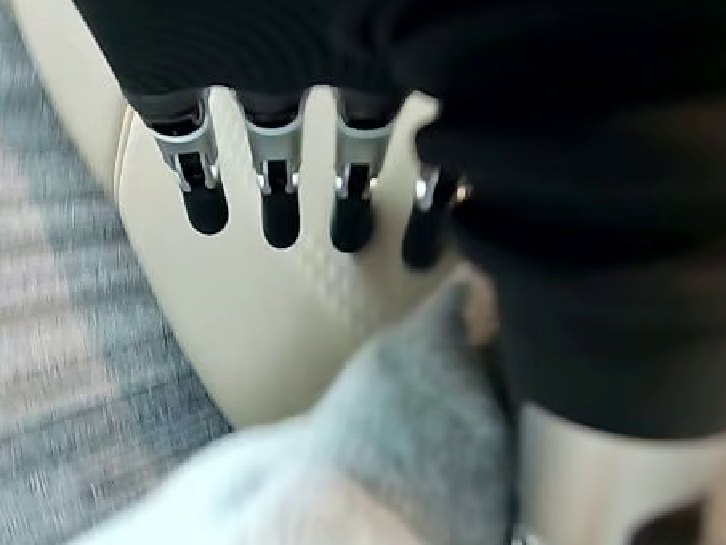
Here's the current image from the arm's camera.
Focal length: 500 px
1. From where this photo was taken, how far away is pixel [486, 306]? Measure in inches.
~5 in
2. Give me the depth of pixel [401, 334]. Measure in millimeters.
~126 mm
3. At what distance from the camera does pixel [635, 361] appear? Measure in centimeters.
~6 cm
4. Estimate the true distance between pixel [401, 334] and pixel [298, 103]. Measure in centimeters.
~6 cm
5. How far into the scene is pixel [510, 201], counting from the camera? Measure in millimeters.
~60 mm
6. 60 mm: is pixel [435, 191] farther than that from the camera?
yep
